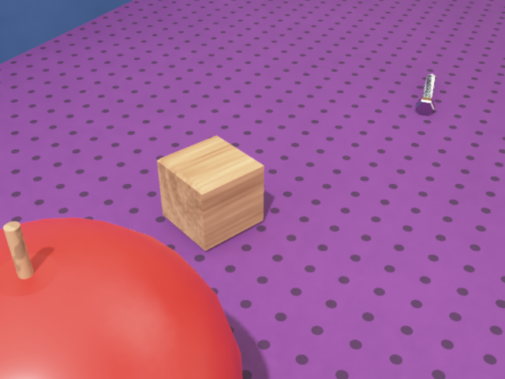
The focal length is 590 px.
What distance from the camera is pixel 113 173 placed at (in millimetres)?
243

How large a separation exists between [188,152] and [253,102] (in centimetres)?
9.7

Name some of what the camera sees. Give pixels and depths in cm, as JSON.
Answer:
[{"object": "bolt", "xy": [427, 95], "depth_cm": 28.8}]

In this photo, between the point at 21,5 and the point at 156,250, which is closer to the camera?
the point at 156,250

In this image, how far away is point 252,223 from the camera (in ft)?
0.697

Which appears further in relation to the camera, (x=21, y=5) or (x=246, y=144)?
(x=21, y=5)

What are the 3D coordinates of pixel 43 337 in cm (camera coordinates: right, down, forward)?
(-3.2, 2.2, 9.0)

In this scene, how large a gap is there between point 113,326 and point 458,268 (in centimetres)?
13.7

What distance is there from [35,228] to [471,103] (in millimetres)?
242

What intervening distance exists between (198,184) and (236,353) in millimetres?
83

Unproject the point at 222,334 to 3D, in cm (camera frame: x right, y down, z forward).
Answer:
(-0.6, 2.7, 11.1)

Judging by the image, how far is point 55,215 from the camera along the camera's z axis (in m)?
0.220

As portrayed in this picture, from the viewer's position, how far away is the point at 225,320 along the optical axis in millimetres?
115

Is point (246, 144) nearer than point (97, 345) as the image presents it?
No

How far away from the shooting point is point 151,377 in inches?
3.65

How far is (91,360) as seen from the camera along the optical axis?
90mm

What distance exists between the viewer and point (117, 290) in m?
0.099

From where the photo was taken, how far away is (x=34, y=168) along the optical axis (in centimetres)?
24.6
